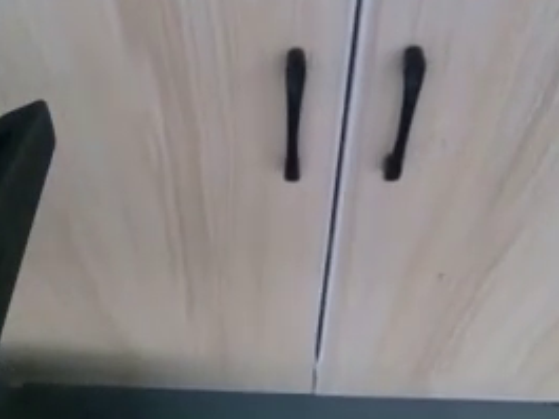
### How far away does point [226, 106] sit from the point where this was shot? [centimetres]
48.7 centimetres.

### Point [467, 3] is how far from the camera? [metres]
0.409 metres.

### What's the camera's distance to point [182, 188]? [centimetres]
58.3 centimetres.

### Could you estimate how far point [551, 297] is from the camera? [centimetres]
79.7 centimetres.

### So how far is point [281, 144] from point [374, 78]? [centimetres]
9.6 centimetres.

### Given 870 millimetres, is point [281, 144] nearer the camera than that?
Yes.

